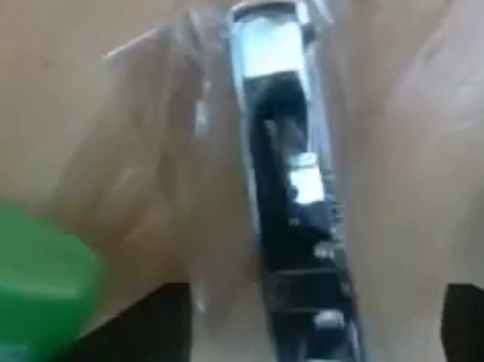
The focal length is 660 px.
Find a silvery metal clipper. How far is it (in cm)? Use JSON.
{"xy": [275, 27], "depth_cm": 9.3}
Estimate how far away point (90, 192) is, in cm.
10.1
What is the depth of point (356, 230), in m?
0.107
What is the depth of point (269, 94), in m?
0.094
